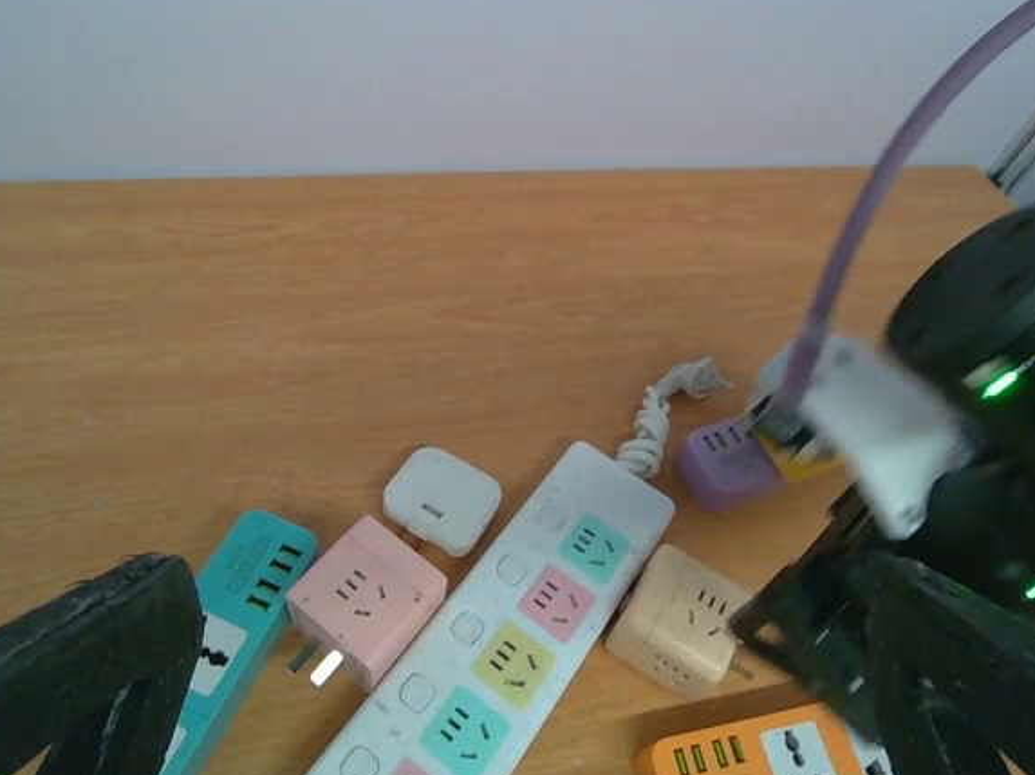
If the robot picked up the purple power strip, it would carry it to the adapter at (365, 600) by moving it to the left in the frame.
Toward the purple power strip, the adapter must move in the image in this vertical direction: up.
